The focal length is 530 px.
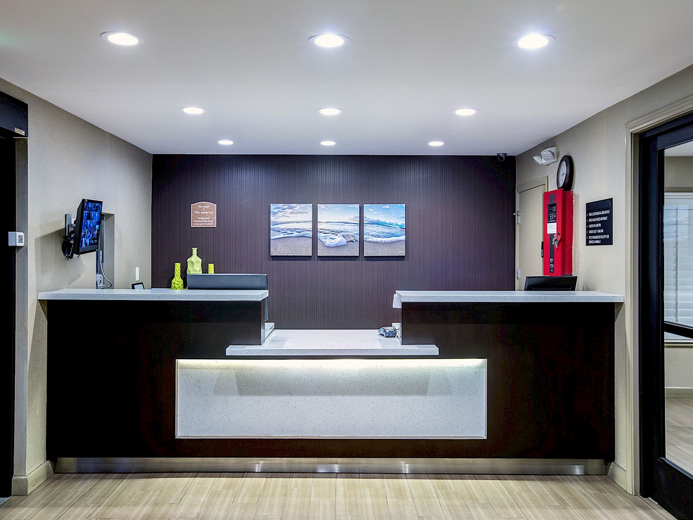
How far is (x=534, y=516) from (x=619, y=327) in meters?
1.40

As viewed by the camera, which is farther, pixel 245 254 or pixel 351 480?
pixel 245 254

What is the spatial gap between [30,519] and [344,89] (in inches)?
125

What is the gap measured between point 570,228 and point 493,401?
5.41 ft

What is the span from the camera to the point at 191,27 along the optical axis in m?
2.44

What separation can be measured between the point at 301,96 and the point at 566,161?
231 centimetres

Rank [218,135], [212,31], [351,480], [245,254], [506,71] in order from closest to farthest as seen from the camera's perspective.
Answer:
[212,31] → [506,71] → [351,480] → [218,135] → [245,254]

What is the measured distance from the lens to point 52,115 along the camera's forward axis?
12.1 ft

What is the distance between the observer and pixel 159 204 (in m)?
5.77

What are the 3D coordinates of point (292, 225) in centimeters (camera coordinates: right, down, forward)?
(-59, -38, 578)

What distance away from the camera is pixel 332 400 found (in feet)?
12.2

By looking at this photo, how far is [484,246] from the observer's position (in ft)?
19.2

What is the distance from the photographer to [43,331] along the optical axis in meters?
3.58

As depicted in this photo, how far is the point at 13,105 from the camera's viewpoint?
320cm

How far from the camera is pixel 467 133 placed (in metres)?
4.71

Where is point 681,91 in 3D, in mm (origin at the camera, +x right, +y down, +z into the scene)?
(1892, -952, 3080)

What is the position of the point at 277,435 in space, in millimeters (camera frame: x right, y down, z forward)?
(-487, 1228, 3726)

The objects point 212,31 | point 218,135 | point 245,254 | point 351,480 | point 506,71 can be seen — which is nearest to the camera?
point 212,31

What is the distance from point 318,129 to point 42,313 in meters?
2.54

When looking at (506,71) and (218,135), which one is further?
(218,135)

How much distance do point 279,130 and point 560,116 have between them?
224 centimetres

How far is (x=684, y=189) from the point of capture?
324 cm

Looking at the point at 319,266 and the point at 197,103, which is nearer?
the point at 197,103
